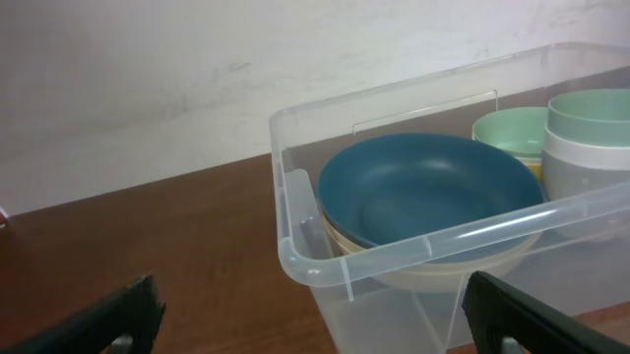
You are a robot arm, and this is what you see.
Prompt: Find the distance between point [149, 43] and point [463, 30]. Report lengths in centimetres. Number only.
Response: 54.0

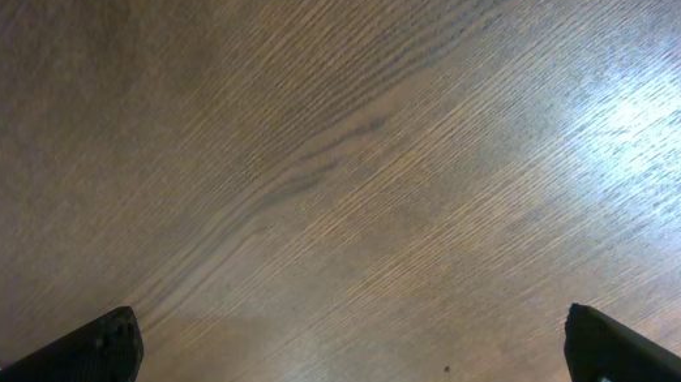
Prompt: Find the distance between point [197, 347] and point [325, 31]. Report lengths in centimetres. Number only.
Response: 23.3

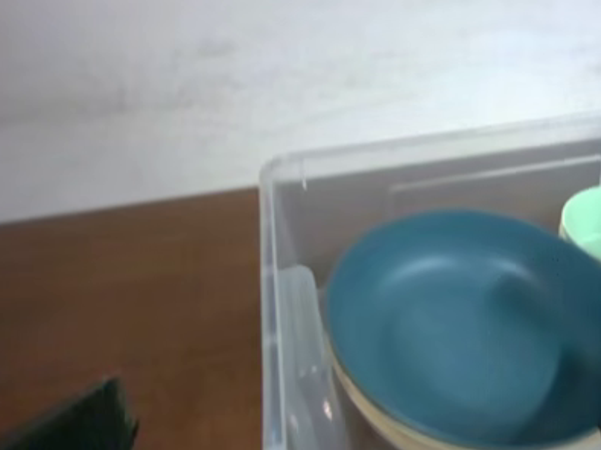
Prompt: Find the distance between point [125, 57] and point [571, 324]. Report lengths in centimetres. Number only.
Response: 49.3

